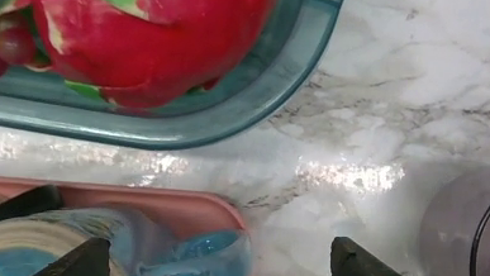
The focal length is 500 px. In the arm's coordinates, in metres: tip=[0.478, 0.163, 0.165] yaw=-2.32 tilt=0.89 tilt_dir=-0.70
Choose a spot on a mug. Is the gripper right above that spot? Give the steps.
Mug: at (161, 275)
Spot straight below the gripper: (236, 228)
Offset right in the picture ≈ -0.027 m
Offset up in the picture ≈ -0.016 m
Picture right, in the arm's axes = (cos(yaw), sin(yaw)) = (cos(-2.32), sin(-2.32)) = (-0.681, -0.732)
Picture up, in the arm's axes = (-sin(yaw), cos(yaw)) = (0.732, -0.681)
Move = offset right × picture right + offset up × picture up = -0.027 × (-0.681, -0.732) + (-0.016) × (0.732, -0.681) = (0.007, 0.031) m
Goal = tip + move = (0.478, 0.163) + (0.007, 0.031) = (0.485, 0.194) m
Length of the move = √(0.007² + 0.031²) = 0.032 m
Lined up (within 0.02 m)? 0.032 ≥ 0.02, so no
